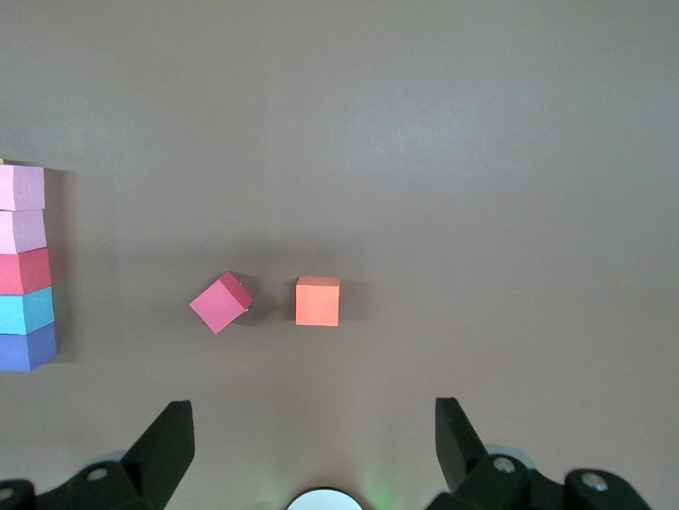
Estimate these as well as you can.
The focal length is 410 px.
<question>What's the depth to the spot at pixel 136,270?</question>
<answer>642 mm</answer>
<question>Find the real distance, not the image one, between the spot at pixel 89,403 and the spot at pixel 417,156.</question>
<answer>669 mm</answer>
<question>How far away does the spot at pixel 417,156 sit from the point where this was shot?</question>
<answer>611 mm</answer>
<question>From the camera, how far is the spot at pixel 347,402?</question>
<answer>682 mm</answer>
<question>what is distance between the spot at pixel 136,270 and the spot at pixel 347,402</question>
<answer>401 mm</answer>
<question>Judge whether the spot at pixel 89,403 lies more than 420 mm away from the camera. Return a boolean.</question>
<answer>true</answer>
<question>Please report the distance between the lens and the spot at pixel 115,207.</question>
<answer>625 mm</answer>
